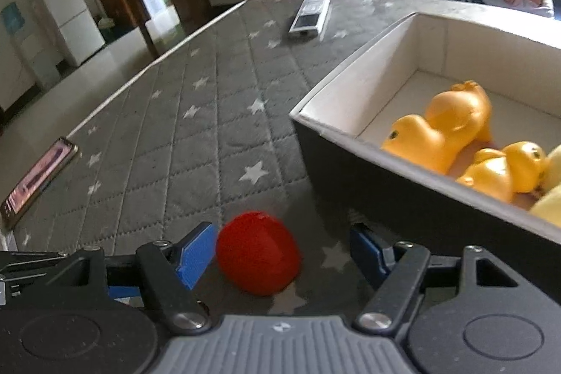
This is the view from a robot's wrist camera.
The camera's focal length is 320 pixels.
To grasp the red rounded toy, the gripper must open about 5.5 centimeters.
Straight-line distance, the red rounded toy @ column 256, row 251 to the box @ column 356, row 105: 13.7 centimeters.
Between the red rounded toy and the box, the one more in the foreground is the red rounded toy.
